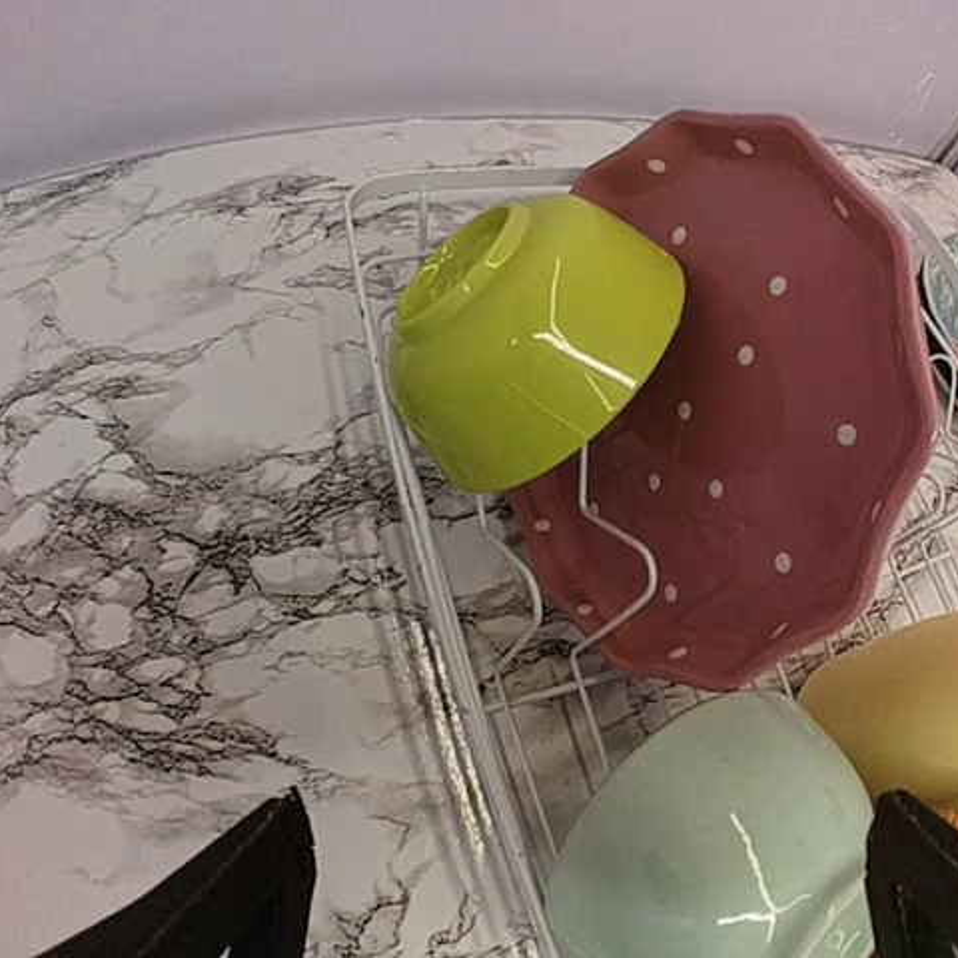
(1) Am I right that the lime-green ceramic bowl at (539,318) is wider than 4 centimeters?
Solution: yes
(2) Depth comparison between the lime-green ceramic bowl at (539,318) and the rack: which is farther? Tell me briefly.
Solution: The rack is deeper.
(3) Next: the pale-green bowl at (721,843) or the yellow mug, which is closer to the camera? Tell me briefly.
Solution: Going with the pale-green bowl.
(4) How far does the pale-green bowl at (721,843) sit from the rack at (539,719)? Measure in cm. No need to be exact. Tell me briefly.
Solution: approx 12 centimeters
